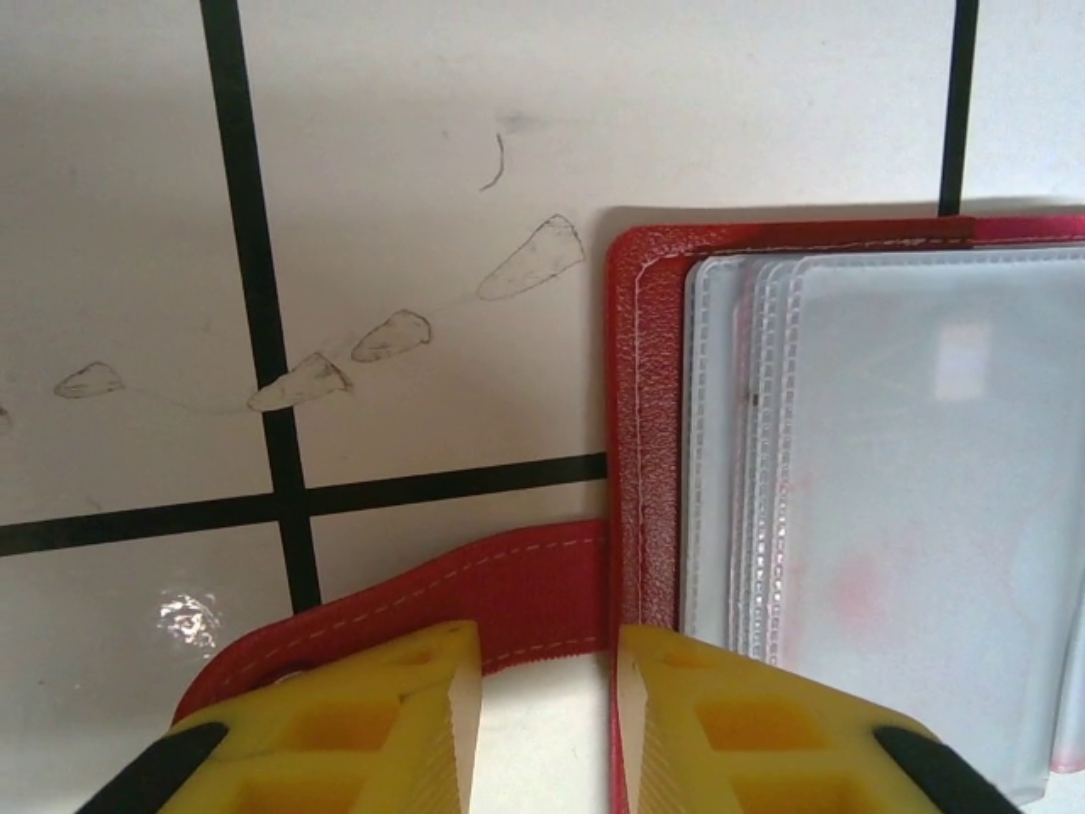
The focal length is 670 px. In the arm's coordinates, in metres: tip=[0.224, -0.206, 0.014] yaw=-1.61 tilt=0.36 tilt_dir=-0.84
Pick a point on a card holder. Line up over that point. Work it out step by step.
Card holder: at (645, 390)
Spot straight below the gripper: (539, 636)
Gap right in the picture ≈ 0.015 m
Gap up in the picture ≈ 0.037 m
Picture right, in the arm's axes = (cos(yaw), sin(yaw)) = (cos(-1.61), sin(-1.61)) = (-0.039, -0.999)
Picture up, in the arm's axes = (-sin(yaw), cos(yaw)) = (0.999, -0.039)
Move = gap right × picture right + gap up × picture up = 0.015 × (-0.039, -0.999) + 0.037 × (0.999, -0.039) = (0.036, -0.016) m
New position = tip + move = (0.224, -0.206) + (0.036, -0.016) = (0.260, -0.222) m
Distance to move = √(0.036² + (-0.016)²) = 0.039 m
Lined up to begin with (within 0.02 m)? 0.039 ≥ 0.02, so no
